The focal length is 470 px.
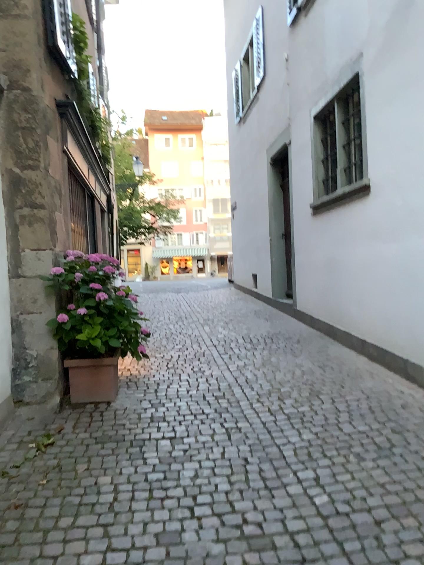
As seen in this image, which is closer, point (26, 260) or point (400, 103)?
point (26, 260)

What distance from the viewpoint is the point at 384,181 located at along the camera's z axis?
4.53m

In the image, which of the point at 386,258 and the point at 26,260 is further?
the point at 386,258

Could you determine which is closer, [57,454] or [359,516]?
[359,516]

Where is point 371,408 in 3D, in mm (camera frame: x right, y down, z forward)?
(1230, 1016, 3611)

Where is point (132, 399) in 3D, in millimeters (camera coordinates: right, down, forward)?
(-684, 1073, 4086)

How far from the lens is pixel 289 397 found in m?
3.98

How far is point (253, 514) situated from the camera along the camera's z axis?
2.38 meters

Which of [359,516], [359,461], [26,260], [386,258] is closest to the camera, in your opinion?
[359,516]

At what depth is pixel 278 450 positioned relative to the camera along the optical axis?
120 inches

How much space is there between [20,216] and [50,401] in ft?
5.07

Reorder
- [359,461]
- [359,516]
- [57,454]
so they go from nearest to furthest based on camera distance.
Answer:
1. [359,516]
2. [359,461]
3. [57,454]

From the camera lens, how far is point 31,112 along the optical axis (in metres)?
3.89

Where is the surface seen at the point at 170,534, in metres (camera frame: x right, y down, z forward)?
(-0.20, 1.23, 2.23)

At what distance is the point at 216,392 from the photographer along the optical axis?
4184 mm

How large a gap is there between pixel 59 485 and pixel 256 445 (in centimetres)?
125

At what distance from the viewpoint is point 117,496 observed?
2.55 metres

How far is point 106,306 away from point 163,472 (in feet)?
5.53

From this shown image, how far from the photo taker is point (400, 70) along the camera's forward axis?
4.16m

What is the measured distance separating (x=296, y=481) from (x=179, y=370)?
7.78 feet

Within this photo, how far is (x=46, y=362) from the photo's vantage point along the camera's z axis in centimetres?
390

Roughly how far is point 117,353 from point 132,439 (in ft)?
3.60

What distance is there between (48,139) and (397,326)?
3.62 meters
